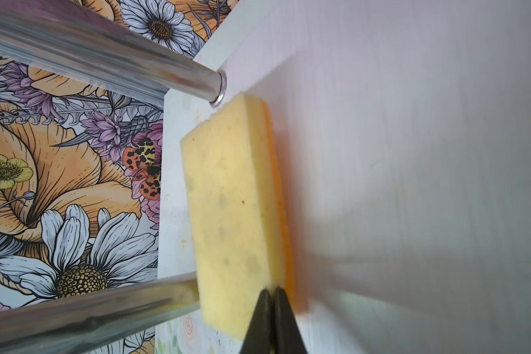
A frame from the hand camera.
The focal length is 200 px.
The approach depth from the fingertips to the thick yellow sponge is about 1.5 centimeters.
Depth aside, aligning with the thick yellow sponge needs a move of 1.6 centimeters left and 1.3 centimeters up.
